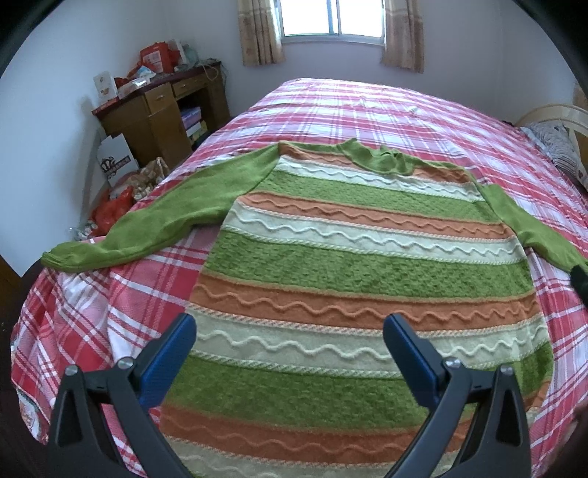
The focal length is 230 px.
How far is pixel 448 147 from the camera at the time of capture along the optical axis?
1.264ft

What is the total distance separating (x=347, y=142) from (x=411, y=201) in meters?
0.167

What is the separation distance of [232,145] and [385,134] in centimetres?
33.9

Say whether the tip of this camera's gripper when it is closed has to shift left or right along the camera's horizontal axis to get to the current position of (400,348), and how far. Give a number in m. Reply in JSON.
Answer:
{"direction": "right", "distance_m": 0.051}

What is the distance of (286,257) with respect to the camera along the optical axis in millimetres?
220

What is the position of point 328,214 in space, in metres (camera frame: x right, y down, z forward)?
(0.049, -0.043, 0.259)

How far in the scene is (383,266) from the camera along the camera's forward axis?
0.206 metres

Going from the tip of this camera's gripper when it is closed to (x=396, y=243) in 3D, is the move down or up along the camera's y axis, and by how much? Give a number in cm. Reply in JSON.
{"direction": "up", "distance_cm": 4.3}

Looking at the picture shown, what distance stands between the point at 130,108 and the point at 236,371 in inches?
65.76

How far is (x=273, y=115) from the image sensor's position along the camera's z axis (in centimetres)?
52.2

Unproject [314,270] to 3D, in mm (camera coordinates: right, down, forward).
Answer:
(26, 18, 210)

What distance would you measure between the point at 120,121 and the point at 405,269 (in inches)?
71.76

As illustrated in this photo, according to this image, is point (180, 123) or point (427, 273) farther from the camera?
point (180, 123)

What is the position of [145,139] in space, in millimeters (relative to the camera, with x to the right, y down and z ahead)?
(-981, -768, 1197)

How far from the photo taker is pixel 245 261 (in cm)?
21.8

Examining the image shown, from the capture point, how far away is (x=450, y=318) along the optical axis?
0.163m

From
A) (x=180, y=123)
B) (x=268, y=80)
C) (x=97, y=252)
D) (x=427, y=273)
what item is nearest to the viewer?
(x=427, y=273)

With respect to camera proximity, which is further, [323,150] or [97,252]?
[323,150]

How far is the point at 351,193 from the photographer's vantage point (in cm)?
28.5

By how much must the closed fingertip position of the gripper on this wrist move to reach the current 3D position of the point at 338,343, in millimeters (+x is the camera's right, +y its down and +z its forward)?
(42, 40, 37)

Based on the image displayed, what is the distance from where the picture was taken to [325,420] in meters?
0.132

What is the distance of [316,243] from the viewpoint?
0.754 feet

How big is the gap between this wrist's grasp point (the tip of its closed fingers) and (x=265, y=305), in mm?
65

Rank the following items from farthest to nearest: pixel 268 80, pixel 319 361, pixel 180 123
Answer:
pixel 268 80
pixel 180 123
pixel 319 361

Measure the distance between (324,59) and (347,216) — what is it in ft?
6.808

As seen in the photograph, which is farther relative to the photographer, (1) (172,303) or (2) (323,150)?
(2) (323,150)

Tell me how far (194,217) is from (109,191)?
166.0 centimetres
